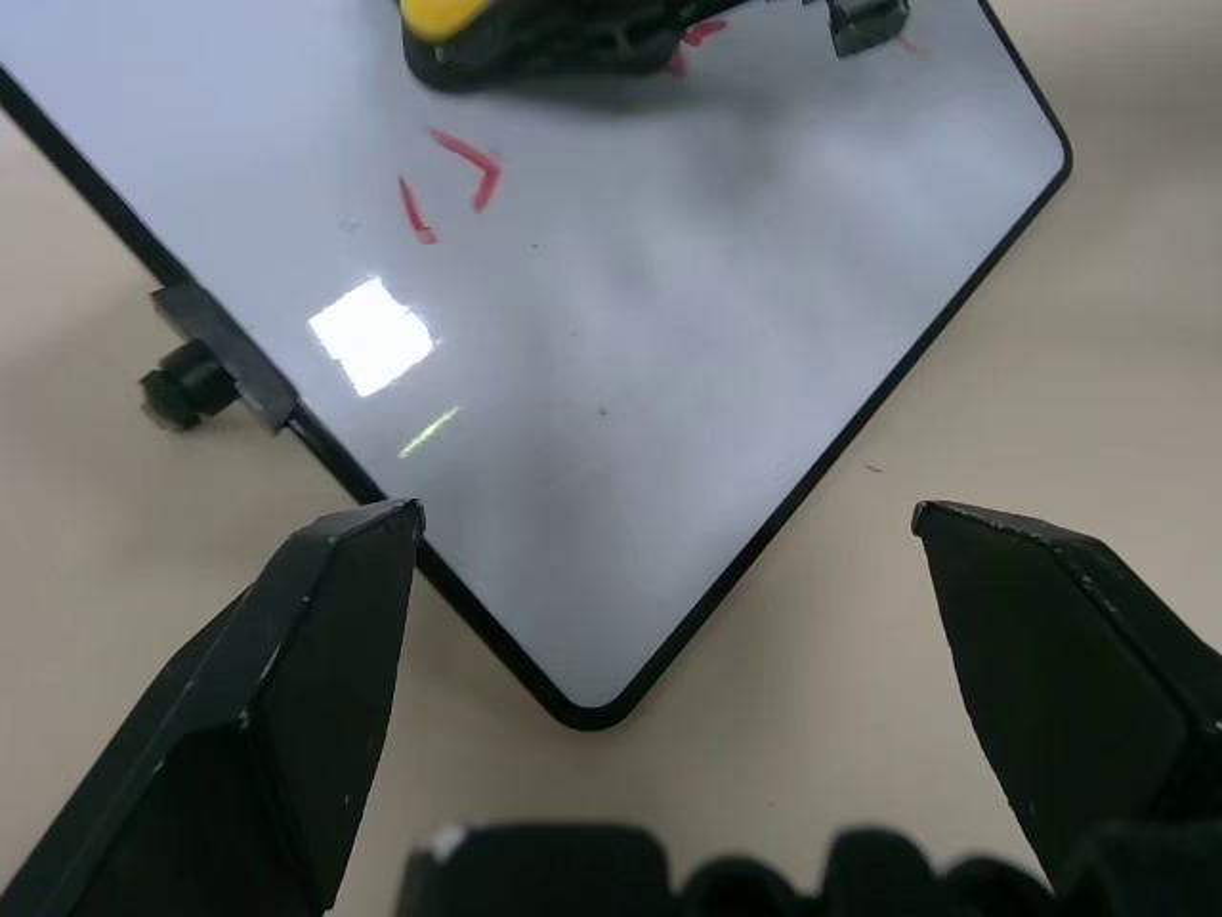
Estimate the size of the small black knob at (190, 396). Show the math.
Actual span ≈ 1.2 cm
Edges: (160, 360), (208, 417)
Span in the image = sqrt((208 - 160)^2 + (417 - 360)^2) = 75 px
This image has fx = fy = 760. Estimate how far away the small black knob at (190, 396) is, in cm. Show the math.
Distance = focal length * actual span / span in the image = 760 * 1.2 / 75 = 12.2 cm
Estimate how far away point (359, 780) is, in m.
0.078
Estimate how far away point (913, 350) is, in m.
0.212
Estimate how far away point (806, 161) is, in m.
0.201
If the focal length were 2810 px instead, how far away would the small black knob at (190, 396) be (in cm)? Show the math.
Distance = focal length * actual span / span in the image = 2810 * 1.2 / 75 = 45.0 cm
